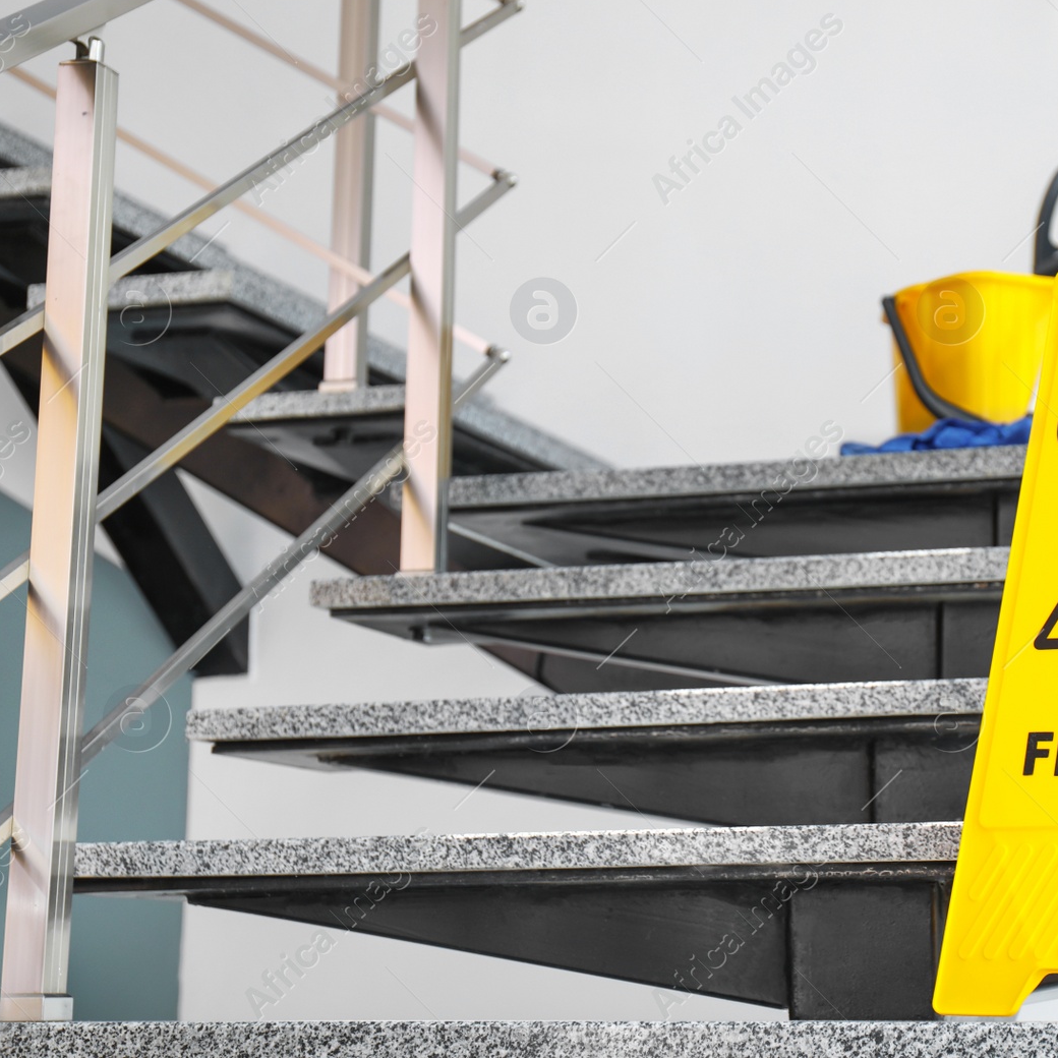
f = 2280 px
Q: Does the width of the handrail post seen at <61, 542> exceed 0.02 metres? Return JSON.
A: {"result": true}
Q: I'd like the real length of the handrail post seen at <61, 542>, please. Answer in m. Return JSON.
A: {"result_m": 0.80}
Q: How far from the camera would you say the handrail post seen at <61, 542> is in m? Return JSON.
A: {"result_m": 1.87}
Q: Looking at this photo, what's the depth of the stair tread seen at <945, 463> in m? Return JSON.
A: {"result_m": 2.32}
